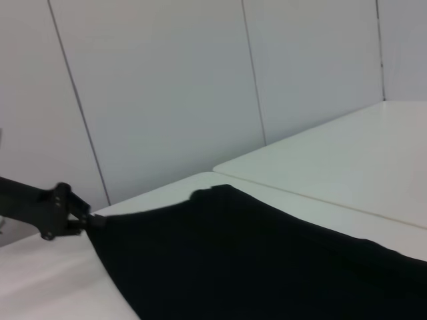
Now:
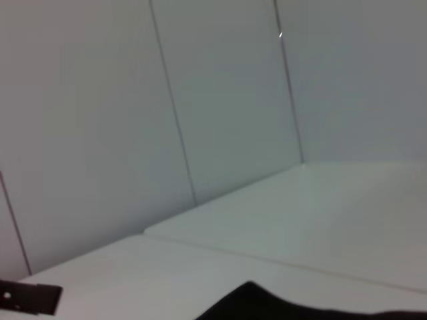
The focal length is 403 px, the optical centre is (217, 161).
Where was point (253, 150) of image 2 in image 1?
[328, 88]
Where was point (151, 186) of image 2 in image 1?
[221, 126]
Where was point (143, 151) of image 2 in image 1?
[213, 90]
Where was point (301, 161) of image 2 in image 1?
[383, 100]
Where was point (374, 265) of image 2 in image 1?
out of view
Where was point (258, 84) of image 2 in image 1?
[338, 13]
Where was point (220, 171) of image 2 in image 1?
[292, 111]
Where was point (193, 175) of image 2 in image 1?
[263, 114]
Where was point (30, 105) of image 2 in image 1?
[104, 44]
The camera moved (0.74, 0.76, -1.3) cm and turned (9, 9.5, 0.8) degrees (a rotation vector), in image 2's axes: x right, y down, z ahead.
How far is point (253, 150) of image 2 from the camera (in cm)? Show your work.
In image 1: (328, 88)
Lens distortion: small
Corrected for the turn = (328, 88) rotated by (-9, -9.5, -0.8) degrees = (257, 152)
Parallax in x = 257 − 253 = 4 px, too small to triangulate
Depth by eye ≈ 107.8 cm
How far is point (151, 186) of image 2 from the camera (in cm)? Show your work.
In image 1: (221, 126)
Lens distortion: small
Corrected for the turn = (221, 126) rotated by (-9, -9.5, -0.8) degrees = (154, 190)
Parallax in y = 190 − 186 = 4 px, too small to triangulate
Depth by eye ≈ 90.7 cm
